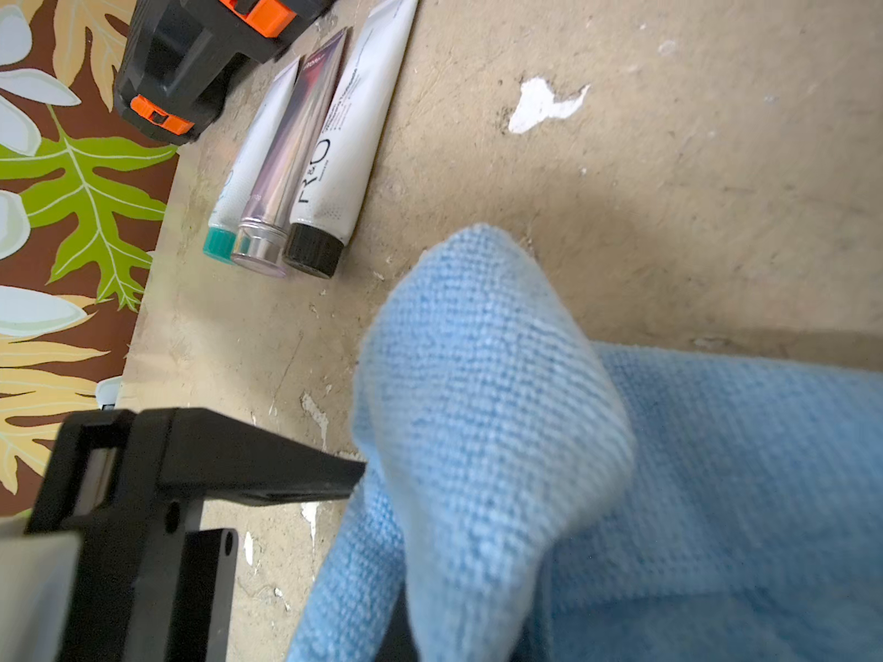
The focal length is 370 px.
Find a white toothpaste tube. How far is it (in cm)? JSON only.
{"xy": [241, 177], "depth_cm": 27.5}
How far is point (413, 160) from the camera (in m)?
0.186
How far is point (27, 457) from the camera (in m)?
0.516
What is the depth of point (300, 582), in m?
0.193
